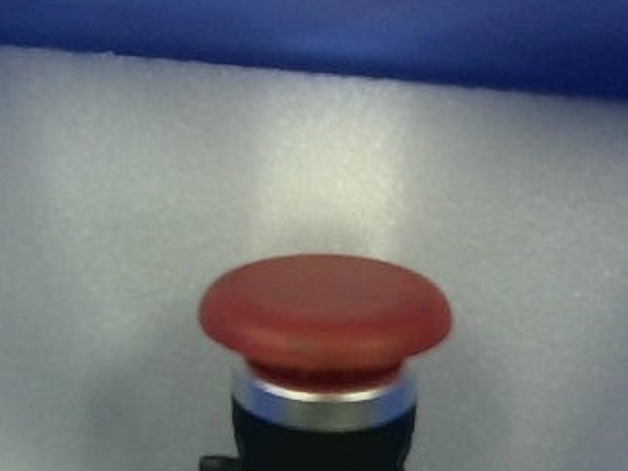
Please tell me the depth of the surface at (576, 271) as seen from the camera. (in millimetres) 162 mm
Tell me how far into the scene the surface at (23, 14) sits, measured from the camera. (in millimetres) 138 mm
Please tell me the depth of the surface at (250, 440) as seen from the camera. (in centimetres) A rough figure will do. 13 cm
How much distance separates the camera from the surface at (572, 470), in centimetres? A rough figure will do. 17 cm
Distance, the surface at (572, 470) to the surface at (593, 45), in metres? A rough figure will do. 0.08 m
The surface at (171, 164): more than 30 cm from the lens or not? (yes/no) no
